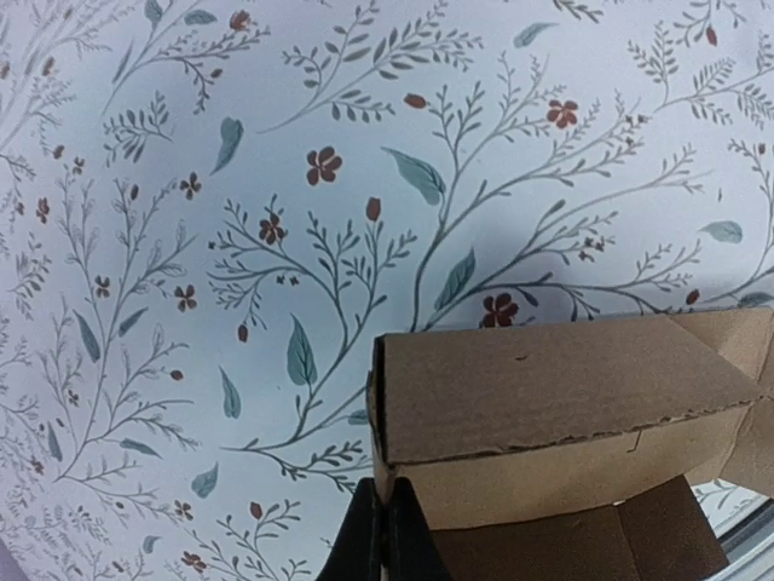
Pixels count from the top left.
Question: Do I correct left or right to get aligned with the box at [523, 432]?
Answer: right

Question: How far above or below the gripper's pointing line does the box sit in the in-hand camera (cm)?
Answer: 1.7 up

